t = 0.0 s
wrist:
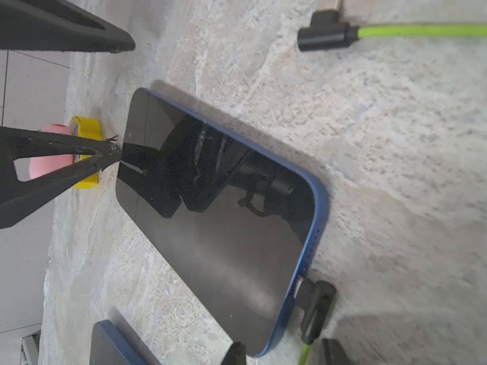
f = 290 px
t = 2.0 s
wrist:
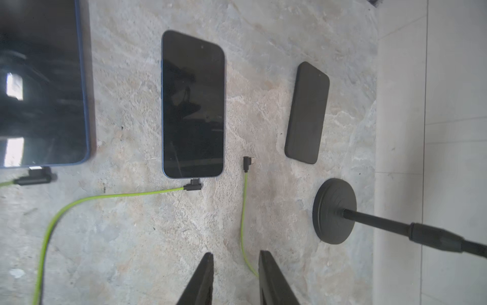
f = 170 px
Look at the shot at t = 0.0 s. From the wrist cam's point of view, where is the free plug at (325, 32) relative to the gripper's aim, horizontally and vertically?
Shift 8 mm right and 87 mm up.
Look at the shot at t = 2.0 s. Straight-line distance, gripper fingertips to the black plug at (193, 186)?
Estimated at 123 mm.
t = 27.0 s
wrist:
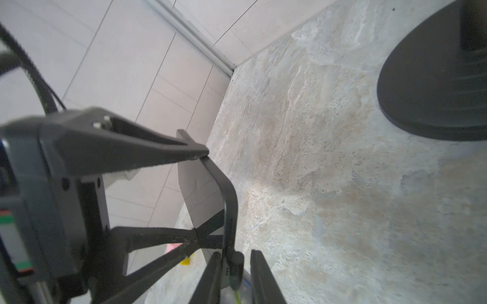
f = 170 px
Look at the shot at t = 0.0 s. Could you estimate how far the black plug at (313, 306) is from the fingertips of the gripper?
15 mm from the fingertips.
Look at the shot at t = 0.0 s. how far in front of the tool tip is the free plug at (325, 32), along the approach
Looks like 45 mm.
